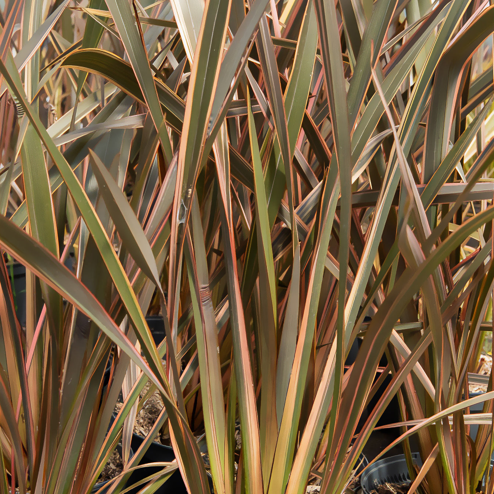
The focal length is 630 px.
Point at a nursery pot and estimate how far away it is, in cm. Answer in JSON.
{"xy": [393, 404], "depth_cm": 134.7}
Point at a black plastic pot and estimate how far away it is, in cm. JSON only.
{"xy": [18, 290], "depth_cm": 173.5}
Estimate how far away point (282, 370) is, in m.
0.900
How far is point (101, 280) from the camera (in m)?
0.883
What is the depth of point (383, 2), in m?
0.868
